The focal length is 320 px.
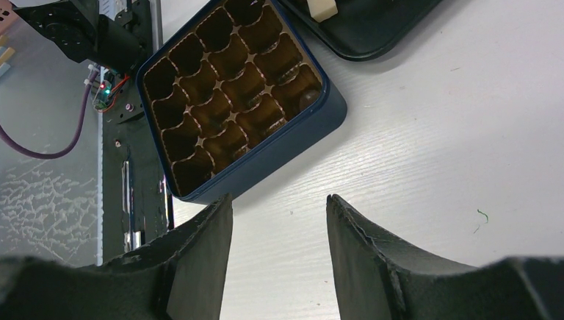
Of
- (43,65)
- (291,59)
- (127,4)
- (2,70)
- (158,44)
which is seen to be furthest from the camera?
(2,70)

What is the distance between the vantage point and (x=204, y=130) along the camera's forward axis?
0.330 m

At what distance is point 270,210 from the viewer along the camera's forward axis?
31.8 cm

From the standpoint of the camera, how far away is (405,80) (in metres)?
0.287

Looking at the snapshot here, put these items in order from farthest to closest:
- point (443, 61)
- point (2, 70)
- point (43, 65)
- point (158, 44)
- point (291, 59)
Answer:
point (2, 70) → point (43, 65) → point (158, 44) → point (291, 59) → point (443, 61)

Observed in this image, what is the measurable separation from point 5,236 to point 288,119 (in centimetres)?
55.0

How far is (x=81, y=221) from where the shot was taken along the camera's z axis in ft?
1.451

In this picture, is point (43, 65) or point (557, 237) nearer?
point (557, 237)

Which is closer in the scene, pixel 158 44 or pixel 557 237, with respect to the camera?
pixel 557 237

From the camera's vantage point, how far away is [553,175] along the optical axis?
0.734ft

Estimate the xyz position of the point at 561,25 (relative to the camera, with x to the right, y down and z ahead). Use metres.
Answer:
(0.213, -0.102, 0.242)

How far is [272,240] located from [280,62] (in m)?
0.175

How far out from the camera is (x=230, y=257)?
0.327 metres

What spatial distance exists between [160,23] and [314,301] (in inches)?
17.25

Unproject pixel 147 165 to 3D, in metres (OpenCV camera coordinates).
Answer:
(-0.173, 0.008, 0.410)

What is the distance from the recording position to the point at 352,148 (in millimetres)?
295

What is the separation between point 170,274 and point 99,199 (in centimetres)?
43.5

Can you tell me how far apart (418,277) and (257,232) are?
28.0cm

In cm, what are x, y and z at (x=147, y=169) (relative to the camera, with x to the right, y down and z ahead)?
(-17.3, 1.2, 40.9)

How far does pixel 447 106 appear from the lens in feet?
0.871

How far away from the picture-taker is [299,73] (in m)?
0.287

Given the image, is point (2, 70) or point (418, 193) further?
point (2, 70)

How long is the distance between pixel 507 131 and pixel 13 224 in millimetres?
690
